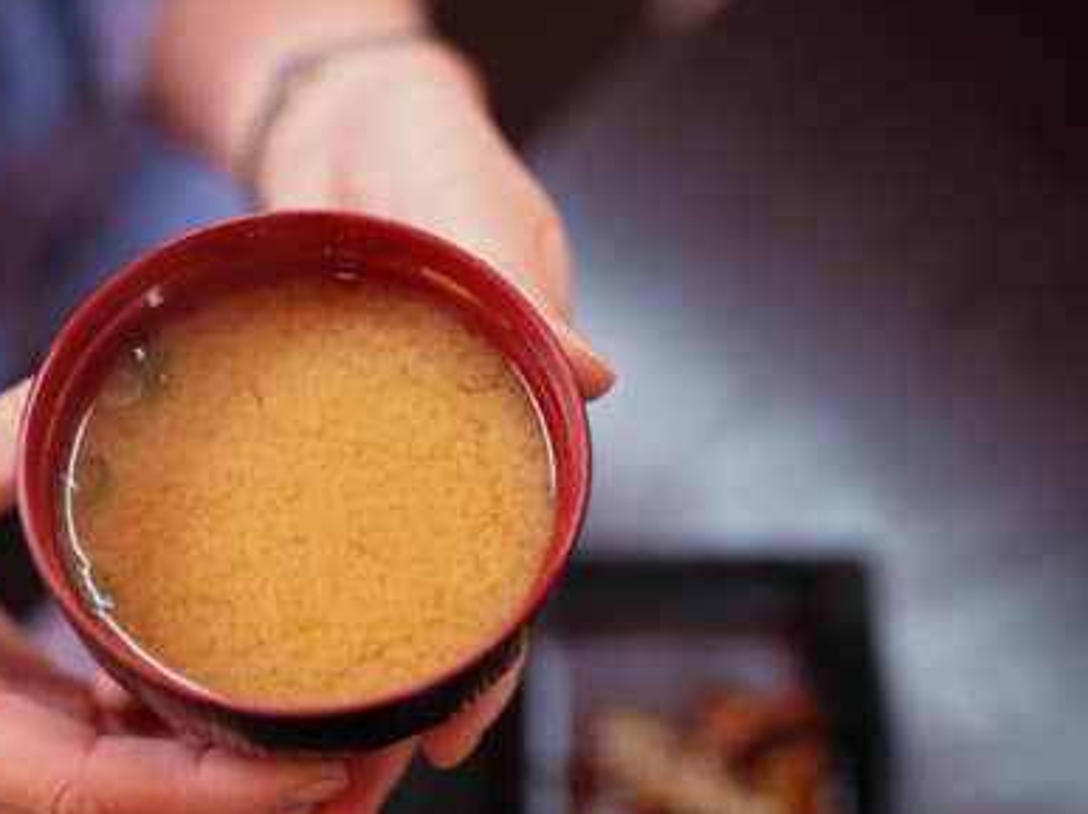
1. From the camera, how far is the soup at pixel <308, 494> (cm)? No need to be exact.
33
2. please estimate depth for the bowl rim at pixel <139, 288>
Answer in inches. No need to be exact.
13
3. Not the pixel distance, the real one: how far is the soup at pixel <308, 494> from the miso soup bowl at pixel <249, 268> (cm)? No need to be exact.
5
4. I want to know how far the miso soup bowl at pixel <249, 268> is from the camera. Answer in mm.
343
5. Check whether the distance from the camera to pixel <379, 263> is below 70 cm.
Yes.
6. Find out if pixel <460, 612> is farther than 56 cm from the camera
No.
